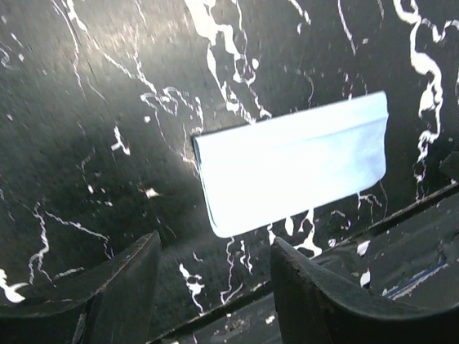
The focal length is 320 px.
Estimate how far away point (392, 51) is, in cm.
21.6
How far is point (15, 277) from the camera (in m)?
0.181
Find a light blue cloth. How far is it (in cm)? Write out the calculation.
Location: (282, 167)
Endpoints: (287, 115), (310, 208)
Size in pixels = sqrt((310 - 287)**2 + (208 - 115)**2) = 96 px
Actual size ~ 6.8 cm
Depth = focal length * actual size / size in pixels = 320 * 6.8 / 96 = 22.7 cm
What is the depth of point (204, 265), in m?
0.216
